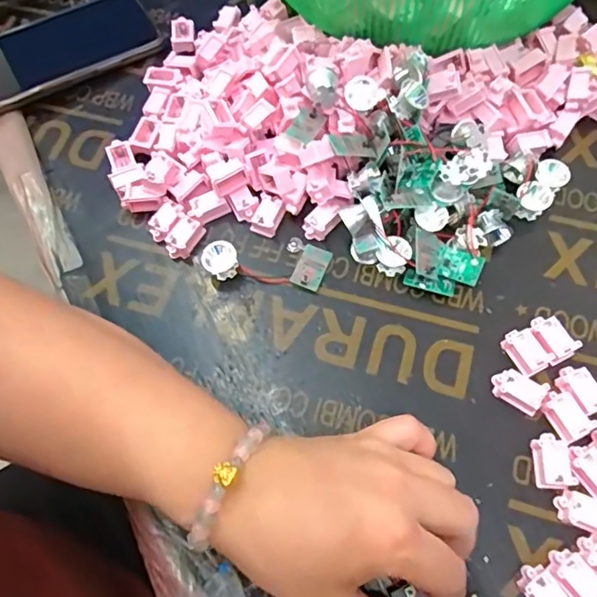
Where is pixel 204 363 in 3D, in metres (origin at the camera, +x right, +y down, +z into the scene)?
(-0.061, 0.042, 0.344)

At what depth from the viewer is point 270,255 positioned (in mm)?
373

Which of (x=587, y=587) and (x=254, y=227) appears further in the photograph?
(x=254, y=227)

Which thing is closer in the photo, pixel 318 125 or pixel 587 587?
pixel 587 587

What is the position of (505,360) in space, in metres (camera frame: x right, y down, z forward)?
(0.131, 0.039, 0.336)

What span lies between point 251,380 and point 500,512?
0.541ft

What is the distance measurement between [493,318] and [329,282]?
0.110 metres

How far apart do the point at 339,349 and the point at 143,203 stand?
174 millimetres

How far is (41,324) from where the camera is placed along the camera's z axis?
0.963 feet

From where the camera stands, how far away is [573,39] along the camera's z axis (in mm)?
393

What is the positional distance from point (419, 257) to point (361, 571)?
0.193 metres

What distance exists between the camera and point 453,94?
1.229 ft

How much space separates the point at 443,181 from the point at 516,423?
158 millimetres

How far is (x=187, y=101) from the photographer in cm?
40.9

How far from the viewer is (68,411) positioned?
27.2cm

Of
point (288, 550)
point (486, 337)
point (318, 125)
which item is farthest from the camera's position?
point (318, 125)

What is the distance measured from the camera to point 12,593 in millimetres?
276

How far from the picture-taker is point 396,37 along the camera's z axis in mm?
390

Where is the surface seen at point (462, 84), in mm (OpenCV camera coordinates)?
(117, -153, 380)

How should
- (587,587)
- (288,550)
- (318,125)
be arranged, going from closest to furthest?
(288,550) < (587,587) < (318,125)

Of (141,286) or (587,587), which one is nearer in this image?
(587,587)

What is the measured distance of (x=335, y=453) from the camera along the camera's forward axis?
265mm

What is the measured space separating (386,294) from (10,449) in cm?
24.2
